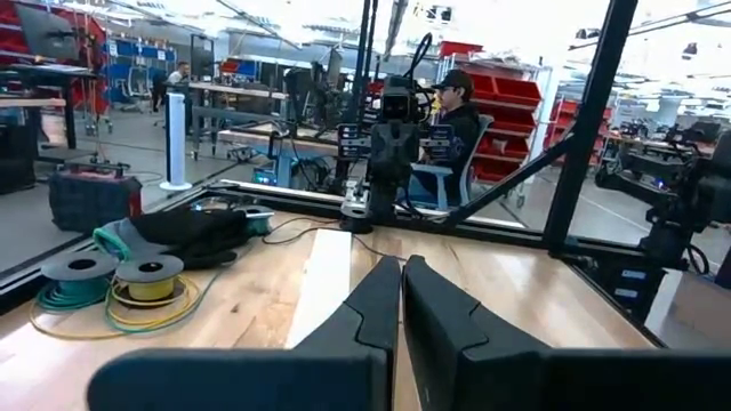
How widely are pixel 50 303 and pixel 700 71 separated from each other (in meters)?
5.15

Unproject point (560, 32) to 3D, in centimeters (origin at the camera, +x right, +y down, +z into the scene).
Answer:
(162.6, -148.6, 310.0)

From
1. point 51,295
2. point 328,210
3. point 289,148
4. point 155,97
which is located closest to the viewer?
point 51,295

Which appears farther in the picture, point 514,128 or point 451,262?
point 514,128

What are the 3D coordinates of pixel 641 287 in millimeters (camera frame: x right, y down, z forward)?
(566, 164, 758)

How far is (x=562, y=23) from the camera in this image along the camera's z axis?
120.87 inches

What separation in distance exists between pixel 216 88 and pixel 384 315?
12.192ft

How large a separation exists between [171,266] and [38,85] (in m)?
3.98

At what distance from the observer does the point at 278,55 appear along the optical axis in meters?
3.91

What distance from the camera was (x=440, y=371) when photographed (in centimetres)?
7.1

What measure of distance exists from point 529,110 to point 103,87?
4203mm

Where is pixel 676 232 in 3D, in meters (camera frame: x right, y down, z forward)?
(0.622, 0.049, 0.737)

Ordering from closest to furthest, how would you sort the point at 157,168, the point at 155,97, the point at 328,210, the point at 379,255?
the point at 379,255
the point at 328,210
the point at 157,168
the point at 155,97

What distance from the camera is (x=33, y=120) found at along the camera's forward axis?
3.04 m

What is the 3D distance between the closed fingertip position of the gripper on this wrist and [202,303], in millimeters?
384

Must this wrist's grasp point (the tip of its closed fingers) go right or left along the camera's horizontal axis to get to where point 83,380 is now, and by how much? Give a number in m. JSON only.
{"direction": "left", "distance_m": 0.245}

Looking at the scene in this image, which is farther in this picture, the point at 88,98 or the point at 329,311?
the point at 88,98

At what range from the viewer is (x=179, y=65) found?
398.2cm

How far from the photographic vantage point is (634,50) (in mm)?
3821

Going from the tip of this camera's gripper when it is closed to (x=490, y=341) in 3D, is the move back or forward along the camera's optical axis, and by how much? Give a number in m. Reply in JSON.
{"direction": "back", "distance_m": 0.051}

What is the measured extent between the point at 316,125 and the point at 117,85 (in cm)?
342.7

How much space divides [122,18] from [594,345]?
16.648 feet

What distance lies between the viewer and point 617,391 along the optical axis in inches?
1.38

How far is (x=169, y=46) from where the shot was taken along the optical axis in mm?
4097

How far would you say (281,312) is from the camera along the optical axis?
16.70 inches

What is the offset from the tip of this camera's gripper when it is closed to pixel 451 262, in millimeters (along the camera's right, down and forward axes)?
(128, 70, 503)

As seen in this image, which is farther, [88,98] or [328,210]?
[88,98]
